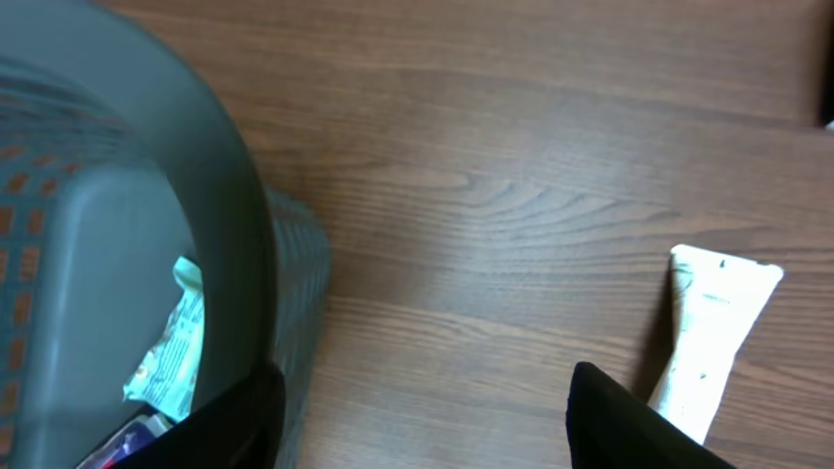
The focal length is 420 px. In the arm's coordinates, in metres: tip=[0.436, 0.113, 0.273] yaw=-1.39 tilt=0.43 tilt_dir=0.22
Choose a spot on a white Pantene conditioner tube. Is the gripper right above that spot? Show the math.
White Pantene conditioner tube: at (722, 284)
Going straight down, the gripper lands at: (423, 265)
Offset right in the picture ≈ 0.244 m
Offset up in the picture ≈ -0.010 m
Picture right, in the arm's axes = (cos(yaw), sin(yaw)) = (cos(-1.39), sin(-1.39)) = (0.180, -0.984)
Picture up, in the arm's axes = (-sin(yaw), cos(yaw)) = (0.984, 0.180)
Move = offset right × picture right + offset up × picture up = 0.244 × (0.180, -0.984) + (-0.010) × (0.984, 0.180) = (0.034, -0.242) m
Target = tip + move = (0.436, 0.113) + (0.034, -0.242) = (0.470, -0.129) m
Distance to move = √(0.034² + (-0.242)²) = 0.244 m
Lined up (within 0.02 m)? 0.244 ≥ 0.02, so no
